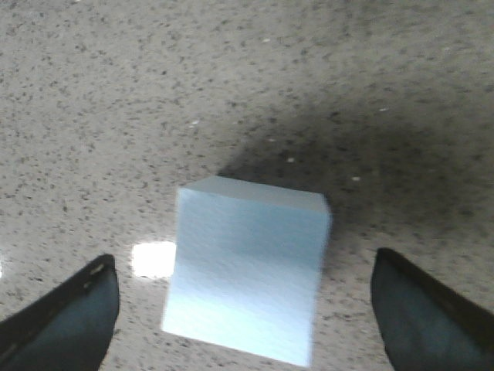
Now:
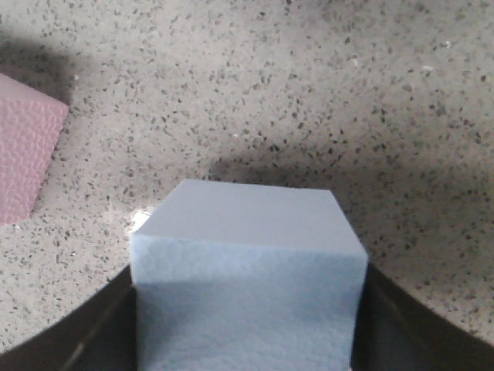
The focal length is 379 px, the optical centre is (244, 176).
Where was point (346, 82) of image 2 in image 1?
[22, 43]
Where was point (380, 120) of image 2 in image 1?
[50, 64]
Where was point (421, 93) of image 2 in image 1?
[69, 40]
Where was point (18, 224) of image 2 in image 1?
out of view
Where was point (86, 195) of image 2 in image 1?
out of view
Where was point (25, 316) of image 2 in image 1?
out of view
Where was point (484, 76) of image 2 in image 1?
[105, 18]
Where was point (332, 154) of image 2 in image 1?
[25, 96]
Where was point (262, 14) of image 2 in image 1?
out of view
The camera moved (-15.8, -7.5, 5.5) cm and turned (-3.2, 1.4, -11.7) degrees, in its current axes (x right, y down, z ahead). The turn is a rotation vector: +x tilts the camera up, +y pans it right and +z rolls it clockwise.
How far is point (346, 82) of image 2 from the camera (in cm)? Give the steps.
Same point in image 1: (22, 43)
Lens distortion: small
Corrected for the turn = (22, 43) rotated by (3.2, -1.4, 11.7) degrees = (39, -29)
Shift in x = 39 - 346 = -307 px
Pixels from centre = 39 - 244 = -205 px
Depth = (focal length × move right - pixels from centre × move ahead) / shift = (379 × (-15.8) - (-205) × 5.5) / (-307) = (-5988.2 - (-1127.5)) / (-307) = -4860.7 / (-307) = 15.8 cm
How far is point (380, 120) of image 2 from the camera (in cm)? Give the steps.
Same point in image 1: (50, 64)
Lens distortion: small
Corrected for the turn = (50, 64) rotated by (3.2, -1.4, 11.7) degrees = (64, 0)
Shift in x = 64 - 380 = -316 px
Pixels from centre = 64 - 244 = -180 px
Depth = (focal length × move right - pixels from centre × move ahead) / shift = (379 × (-15.8) - (-180) × 5.5) / (-316) = (-5988.2 - (-990)) / (-316) = -4998.2 / (-316) = 15.8 cm
